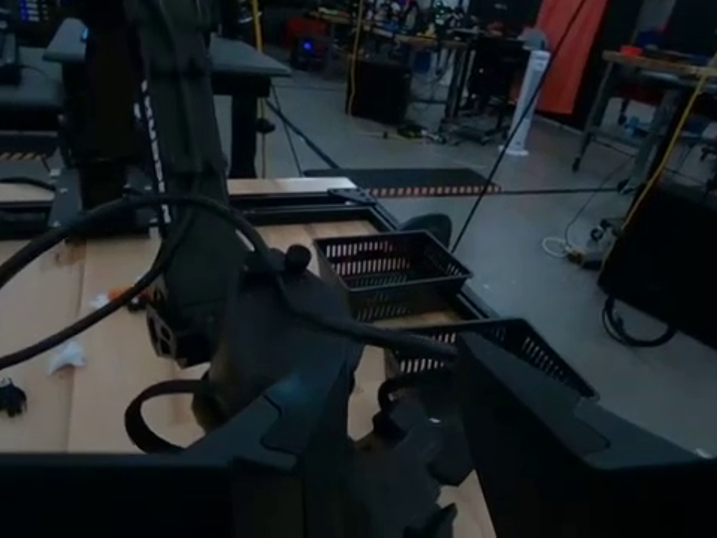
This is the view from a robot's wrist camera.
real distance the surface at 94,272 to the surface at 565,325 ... 1947 millimetres
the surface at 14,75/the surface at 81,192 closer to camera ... the surface at 81,192
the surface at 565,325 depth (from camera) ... 2067 millimetres
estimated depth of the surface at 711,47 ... 2177 millimetres
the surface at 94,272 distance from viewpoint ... 532 millimetres
